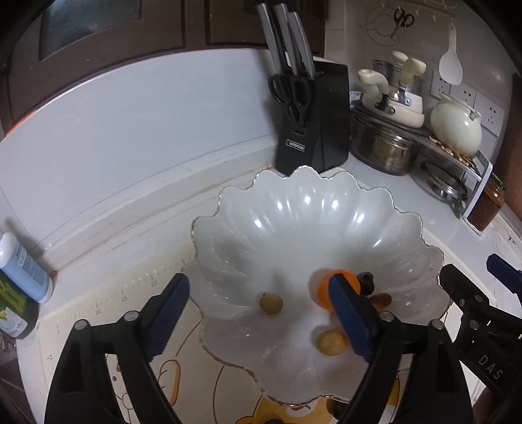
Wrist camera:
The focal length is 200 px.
(1) how wide the small olive-brown round fruit located at (271, 303) is? A rough figure will do.
Solution: 24mm.
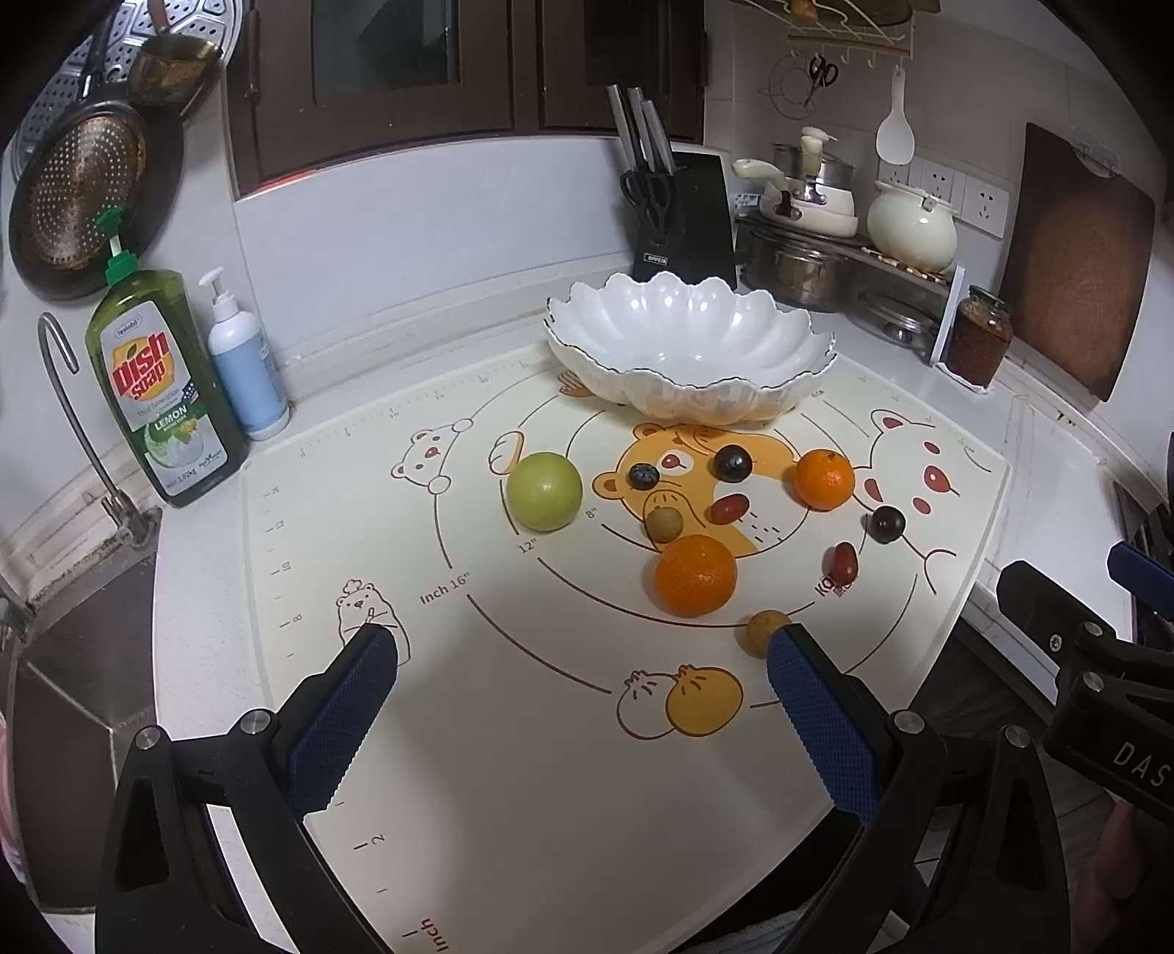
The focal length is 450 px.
(2) how wide the green apple located at (544, 490) is? A rough figure will do.
Solution: 49mm.
